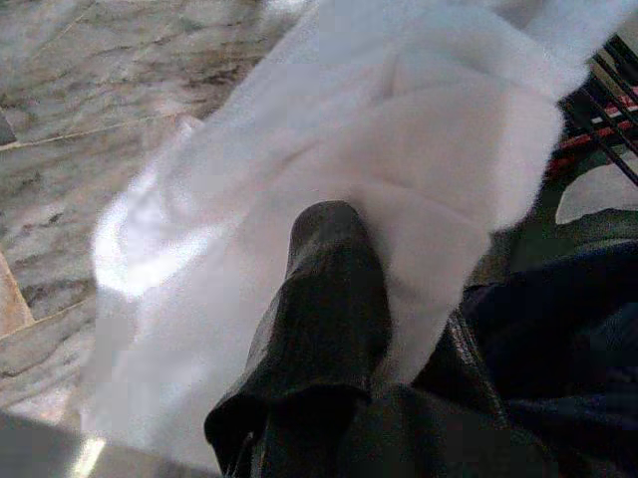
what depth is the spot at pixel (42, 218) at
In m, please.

0.65 metres

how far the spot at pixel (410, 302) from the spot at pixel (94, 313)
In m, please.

0.70 metres

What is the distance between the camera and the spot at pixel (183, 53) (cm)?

88 centimetres

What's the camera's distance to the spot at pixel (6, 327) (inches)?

23 inches

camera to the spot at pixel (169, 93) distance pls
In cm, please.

83 centimetres

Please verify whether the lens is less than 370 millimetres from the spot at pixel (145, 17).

nope

